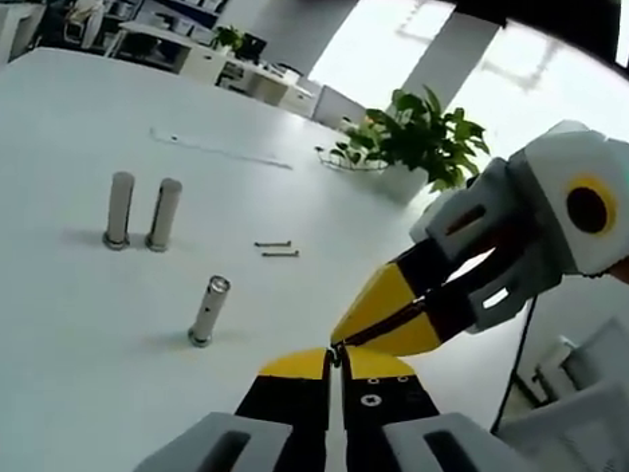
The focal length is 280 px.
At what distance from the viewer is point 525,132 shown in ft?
6.02

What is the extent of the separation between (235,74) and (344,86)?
62.40 inches

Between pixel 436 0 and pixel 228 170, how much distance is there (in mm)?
3776

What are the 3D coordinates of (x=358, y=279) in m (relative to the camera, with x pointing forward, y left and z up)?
(0.371, -0.058, -0.058)

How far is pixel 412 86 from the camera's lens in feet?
8.51

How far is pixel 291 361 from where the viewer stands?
0.10 metres

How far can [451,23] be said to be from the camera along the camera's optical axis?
86.65 inches

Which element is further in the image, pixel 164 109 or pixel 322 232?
pixel 164 109

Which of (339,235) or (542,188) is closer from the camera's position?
(542,188)

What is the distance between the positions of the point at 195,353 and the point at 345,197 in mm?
490

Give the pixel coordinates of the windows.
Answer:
(373,50)

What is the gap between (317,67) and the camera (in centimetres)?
388.3

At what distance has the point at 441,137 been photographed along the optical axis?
73.9 cm

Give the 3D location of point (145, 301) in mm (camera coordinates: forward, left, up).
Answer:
(188, 130, -51)

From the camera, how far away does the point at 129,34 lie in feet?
7.43

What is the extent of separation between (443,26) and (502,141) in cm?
154.6

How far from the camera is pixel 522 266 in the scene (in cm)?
12.1

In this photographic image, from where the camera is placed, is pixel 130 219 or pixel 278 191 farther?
pixel 278 191
